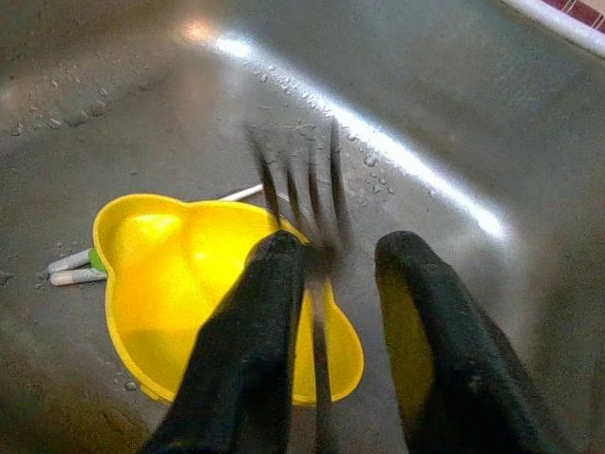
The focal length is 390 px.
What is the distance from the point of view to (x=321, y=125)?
31.5cm

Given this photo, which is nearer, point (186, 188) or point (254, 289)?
point (254, 289)

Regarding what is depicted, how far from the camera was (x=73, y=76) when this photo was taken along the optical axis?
0.26m

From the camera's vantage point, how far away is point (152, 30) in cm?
29.4

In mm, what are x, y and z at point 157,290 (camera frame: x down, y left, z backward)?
(33, 77, -202)

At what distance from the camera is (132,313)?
0.19 m

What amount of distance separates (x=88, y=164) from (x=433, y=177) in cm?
25.1

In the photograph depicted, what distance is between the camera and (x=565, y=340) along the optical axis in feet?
0.72

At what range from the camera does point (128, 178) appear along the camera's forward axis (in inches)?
9.77

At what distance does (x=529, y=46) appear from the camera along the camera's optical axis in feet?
0.72

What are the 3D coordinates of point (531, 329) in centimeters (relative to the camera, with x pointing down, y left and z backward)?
(6.6, -14.7, -24.4)

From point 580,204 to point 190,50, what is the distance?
308 mm

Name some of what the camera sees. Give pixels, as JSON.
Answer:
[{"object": "fork", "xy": [312, 203]}]

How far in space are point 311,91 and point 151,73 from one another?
127 mm

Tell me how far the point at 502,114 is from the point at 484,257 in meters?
0.10

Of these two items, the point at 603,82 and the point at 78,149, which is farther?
the point at 78,149

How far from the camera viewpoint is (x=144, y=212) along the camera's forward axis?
20.8cm
